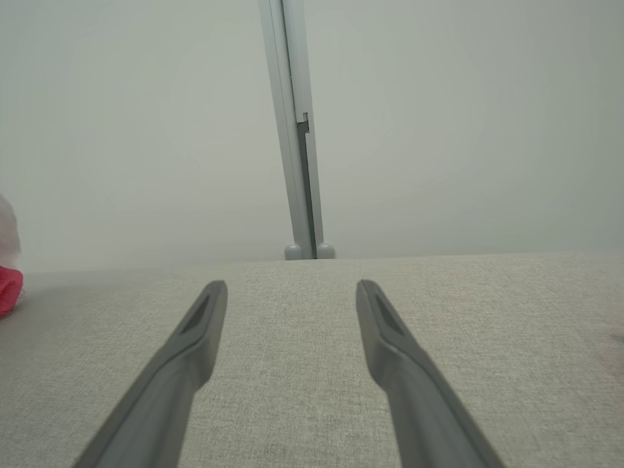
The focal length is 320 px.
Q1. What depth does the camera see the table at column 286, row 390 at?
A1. Roughly 193 millimeters.

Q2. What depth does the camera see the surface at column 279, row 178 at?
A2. Roughly 663 millimeters.

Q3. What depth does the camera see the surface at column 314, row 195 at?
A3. Roughly 674 millimeters.

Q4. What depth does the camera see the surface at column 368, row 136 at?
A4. Roughly 612 millimeters.

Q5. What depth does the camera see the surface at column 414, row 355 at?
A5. Roughly 75 millimeters.

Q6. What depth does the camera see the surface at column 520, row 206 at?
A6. Roughly 631 millimeters.

